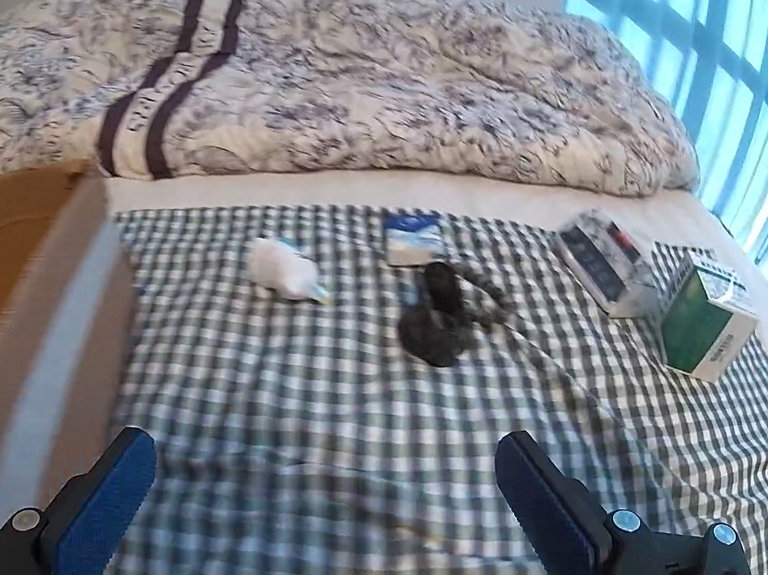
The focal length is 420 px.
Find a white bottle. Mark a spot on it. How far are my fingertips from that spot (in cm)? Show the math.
Where the fingertips would meet: pixel (323, 423), depth ≈ 13.1 cm
White bottle: pixel (284, 268), depth ≈ 31.9 cm
Ahead = object depth − fingertip depth = 31.9 − 13.1 = 18.8 cm
Right of the fingertips ≈ -3.0 cm
Down from the fingertips ≈ -7.1 cm
Straight-line distance = √(ahead² + right² + down²) = √(18.8² + (-3.0)² + (-7.1)²) = 20.3 cm
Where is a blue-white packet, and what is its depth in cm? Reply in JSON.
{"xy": [412, 238], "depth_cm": 35.6}
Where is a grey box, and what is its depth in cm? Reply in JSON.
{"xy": [607, 261], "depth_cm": 33.7}
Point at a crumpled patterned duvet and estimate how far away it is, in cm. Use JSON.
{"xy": [307, 77], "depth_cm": 60.4}
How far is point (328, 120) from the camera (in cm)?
48.0
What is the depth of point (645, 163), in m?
0.435
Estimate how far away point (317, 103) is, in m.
0.510
